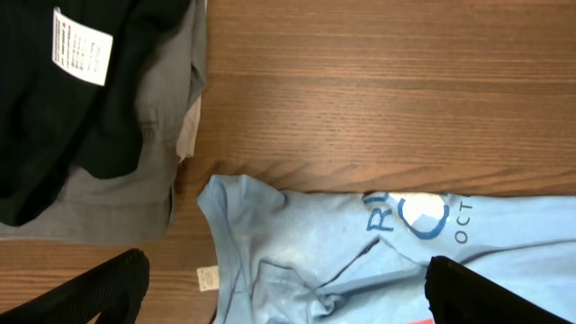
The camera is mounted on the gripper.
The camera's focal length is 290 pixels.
With x growing to the right, is centre_x minus the black cloth @ (68, 122)'s x less than zero?
(a) yes
(b) no
Answer: (b) no
Which way should the wrist camera pan, right or left, to bring the black cloth @ (68, 122) to the middle of the image?
(a) right
(b) left
Answer: (b) left
Is the gripper's horizontal pixel coordinate larger or smaller than the small white tag @ (81, 44)'s, when x is measured from the left edge of the camera image?
(a) smaller
(b) larger
Answer: (b) larger
